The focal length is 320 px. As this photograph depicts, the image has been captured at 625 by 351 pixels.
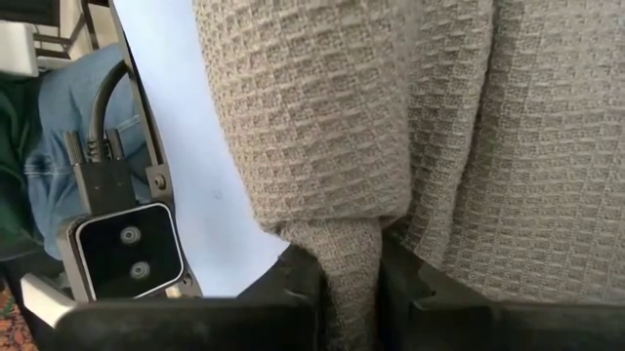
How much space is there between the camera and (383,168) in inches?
3.00

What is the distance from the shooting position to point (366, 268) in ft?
0.252

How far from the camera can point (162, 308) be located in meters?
0.034

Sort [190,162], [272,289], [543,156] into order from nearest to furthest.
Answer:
[272,289] < [543,156] < [190,162]

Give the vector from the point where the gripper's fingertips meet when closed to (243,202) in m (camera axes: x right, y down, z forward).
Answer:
(-0.042, -0.007, 0.036)

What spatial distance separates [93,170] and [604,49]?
19.7cm

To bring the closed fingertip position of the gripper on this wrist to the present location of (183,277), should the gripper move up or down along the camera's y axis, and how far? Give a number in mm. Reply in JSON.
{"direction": "down", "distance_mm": 36}

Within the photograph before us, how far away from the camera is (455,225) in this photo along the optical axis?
0.096 m

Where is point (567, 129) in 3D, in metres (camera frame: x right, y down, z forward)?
(0.065, -0.012, 0.079)

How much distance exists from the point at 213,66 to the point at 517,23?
76 mm

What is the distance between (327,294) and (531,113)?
2.75 inches

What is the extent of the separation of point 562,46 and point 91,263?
187 mm

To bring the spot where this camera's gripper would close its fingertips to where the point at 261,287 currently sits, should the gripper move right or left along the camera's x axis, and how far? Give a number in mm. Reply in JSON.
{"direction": "left", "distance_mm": 20}

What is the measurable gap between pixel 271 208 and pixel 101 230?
0.111 metres

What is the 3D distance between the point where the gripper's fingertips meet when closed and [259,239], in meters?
0.051

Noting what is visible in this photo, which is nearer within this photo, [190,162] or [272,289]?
[272,289]

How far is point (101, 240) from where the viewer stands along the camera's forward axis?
145mm

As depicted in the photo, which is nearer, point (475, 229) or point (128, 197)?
point (475, 229)

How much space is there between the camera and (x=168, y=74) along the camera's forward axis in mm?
152

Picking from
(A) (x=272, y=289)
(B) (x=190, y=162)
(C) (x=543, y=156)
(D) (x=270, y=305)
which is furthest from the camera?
(B) (x=190, y=162)

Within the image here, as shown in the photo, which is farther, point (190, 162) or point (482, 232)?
point (190, 162)

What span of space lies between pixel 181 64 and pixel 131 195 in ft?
0.242

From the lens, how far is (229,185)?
148 mm

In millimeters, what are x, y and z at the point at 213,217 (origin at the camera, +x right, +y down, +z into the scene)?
(-50, 21, 160)

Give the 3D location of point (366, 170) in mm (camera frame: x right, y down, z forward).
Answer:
(13, -2, 75)

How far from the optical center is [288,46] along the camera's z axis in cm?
6.5

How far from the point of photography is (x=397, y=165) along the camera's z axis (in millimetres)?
78
